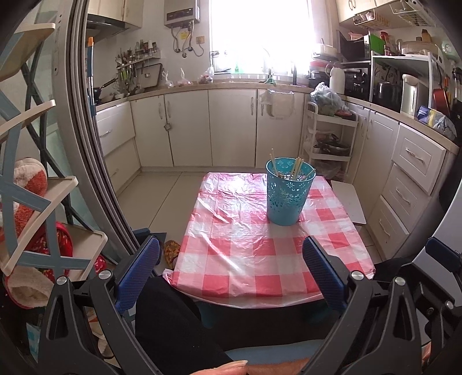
I need the width of the cream cabinets. Reply in plain English. The cream cabinets measure 368 millimeters across.
Now determine: the blue cup or the cream cabinets, which is farther from the camera? Reply in plain English. For the blue cup versus the cream cabinets, the deeper object is the cream cabinets.
Tell me the width of the blue cup in the real world. Reply in plain English. The blue cup is roughly 113 millimeters across.
Please tell me the depth of the red-and-white checked cloth as seen from the camera. Reply in plain English. The camera's distance to the red-and-white checked cloth comes out to 494 millimeters.
Depth to the desk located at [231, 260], please. Reply in plain English. The z-distance from the camera to the desk is 395 millimeters.
